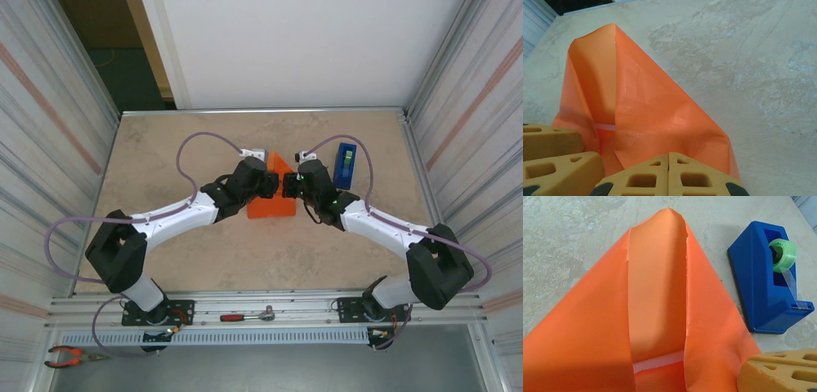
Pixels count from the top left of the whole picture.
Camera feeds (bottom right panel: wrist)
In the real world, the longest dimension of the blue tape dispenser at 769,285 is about 16.3 cm.
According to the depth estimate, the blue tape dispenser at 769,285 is 30.8 cm from the camera.
